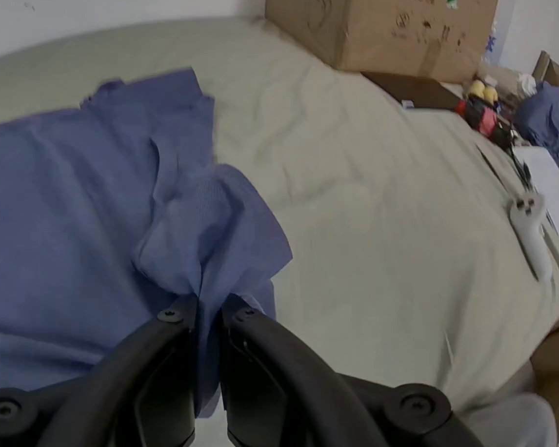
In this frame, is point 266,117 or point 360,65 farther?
point 360,65

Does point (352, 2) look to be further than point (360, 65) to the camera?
No

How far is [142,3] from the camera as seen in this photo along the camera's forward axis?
695 millimetres

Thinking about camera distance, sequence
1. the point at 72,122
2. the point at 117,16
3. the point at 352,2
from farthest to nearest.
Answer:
the point at 117,16 → the point at 352,2 → the point at 72,122

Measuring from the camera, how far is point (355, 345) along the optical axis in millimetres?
215

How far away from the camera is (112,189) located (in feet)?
0.781

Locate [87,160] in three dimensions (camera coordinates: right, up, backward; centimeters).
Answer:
(-21.1, 6.6, -25.0)

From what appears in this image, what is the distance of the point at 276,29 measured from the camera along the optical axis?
70.4cm

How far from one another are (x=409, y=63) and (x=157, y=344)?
767mm

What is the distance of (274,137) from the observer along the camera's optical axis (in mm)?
350

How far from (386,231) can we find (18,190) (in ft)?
1.332

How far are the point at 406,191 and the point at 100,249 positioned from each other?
1.125ft

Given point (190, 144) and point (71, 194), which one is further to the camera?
point (190, 144)

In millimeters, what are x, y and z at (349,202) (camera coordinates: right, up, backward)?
(77, 21, -305)

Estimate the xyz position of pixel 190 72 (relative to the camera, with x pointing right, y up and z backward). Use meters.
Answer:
(-0.138, 0.247, -0.391)

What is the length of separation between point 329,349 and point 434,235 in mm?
184

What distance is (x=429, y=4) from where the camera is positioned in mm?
460

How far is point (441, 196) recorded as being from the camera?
1.127 ft

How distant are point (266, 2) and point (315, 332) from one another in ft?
3.722

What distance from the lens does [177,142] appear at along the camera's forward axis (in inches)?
11.51

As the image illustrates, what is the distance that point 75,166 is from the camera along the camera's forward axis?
0.239 m

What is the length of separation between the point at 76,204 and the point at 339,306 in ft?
0.848

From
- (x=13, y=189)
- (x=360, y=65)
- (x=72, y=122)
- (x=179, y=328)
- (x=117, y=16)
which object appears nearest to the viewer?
(x=179, y=328)
